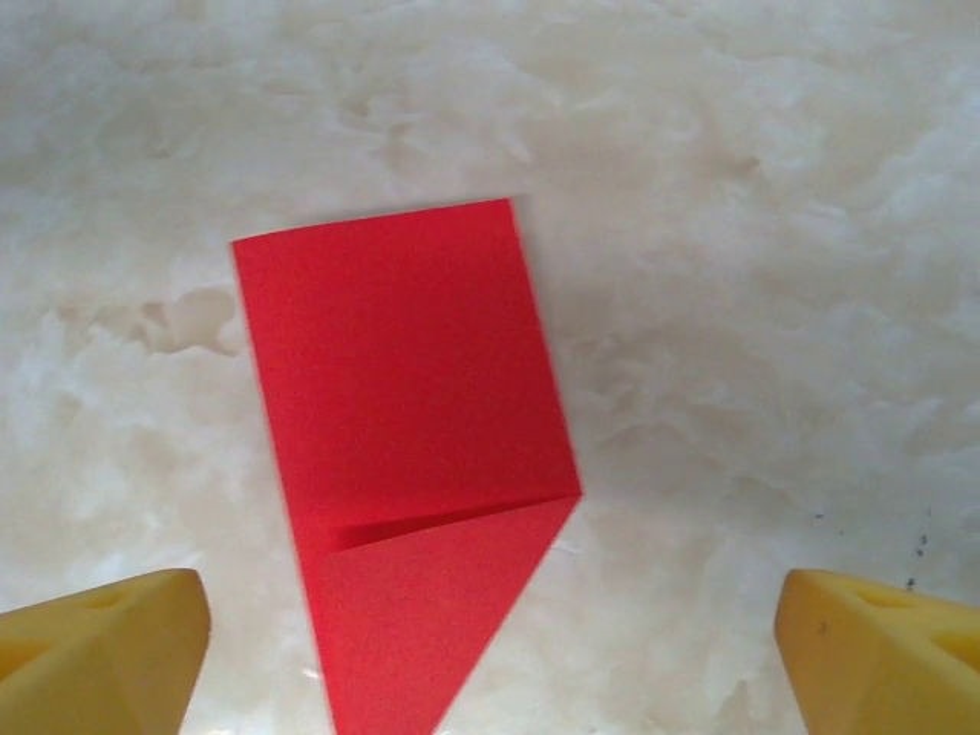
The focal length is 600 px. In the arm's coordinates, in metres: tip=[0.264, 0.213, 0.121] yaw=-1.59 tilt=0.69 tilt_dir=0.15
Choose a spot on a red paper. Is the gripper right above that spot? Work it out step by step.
Red paper: at (417, 421)
Going straight down, the gripper lands at: (536, 553)
Gap right in the image ~ -0.039 m
Gap up in the image ~ 0.043 m
Image right, in the arm's axes = (cos(yaw), sin(yaw)) = (cos(-1.59), sin(-1.59)) = (-0.019, -1.000)
Image up, in the arm's axes = (-sin(yaw), cos(yaw)) = (1.000, -0.019)
Move = gap right * image right + gap up * image up = -0.039 * (-0.019, -1.000) + 0.043 * (1.000, -0.019) = (0.044, 0.038) m
Goal = tip + move = (0.264, 0.213) + (0.044, 0.038) = (0.308, 0.251) m
Length of the move = sqrt(0.044**2 + 0.038**2) = 0.058 m
Lined up (within 0.02 m)? 0.058 >= 0.02, so no
